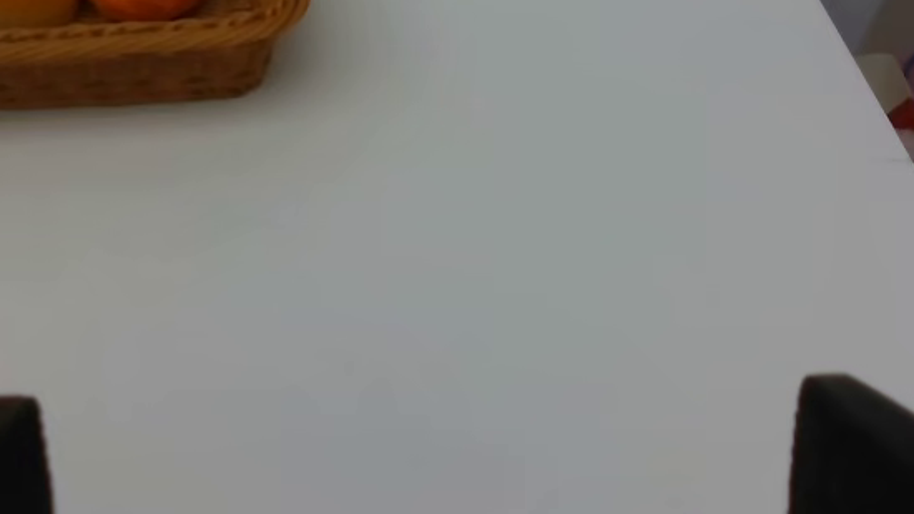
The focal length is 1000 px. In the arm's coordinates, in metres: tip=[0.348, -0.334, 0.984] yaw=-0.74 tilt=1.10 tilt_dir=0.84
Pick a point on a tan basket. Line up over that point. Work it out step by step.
Tan basket: pixel (73, 59)
Spot straight below the gripper: below the picture
Error right in the picture ≈ -0.154 m
Error up in the picture ≈ 0.297 m
Picture right, in the arm's axes = (cos(yaw), sin(yaw)) = (cos(-0.74), sin(-0.74)) = (0.738, -0.674)
Picture up, in the arm's axes = (-sin(yaw), cos(yaw)) = (0.674, 0.738)
Move = error right × picture right + error up × picture up = -0.154 × (0.738, -0.674) + 0.297 × (0.674, 0.738) = (0.087, 0.323) m
Goal = tip + move = (0.348, -0.334) + (0.087, 0.323) = (0.435, -0.011) m
Distance to move = √(0.087² + 0.323²) = 0.335 m
Lined up already (within 0.02 m)? 0.335 ≥ 0.02, so no
